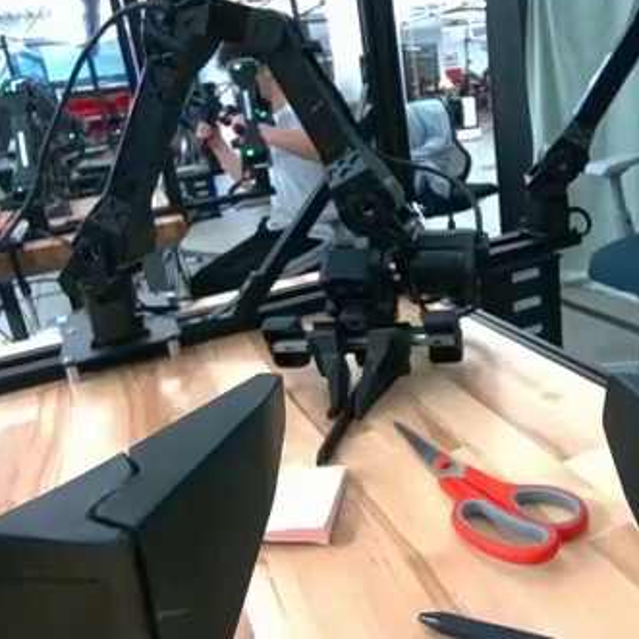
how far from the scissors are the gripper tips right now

Around 29.9 cm to the scissors.

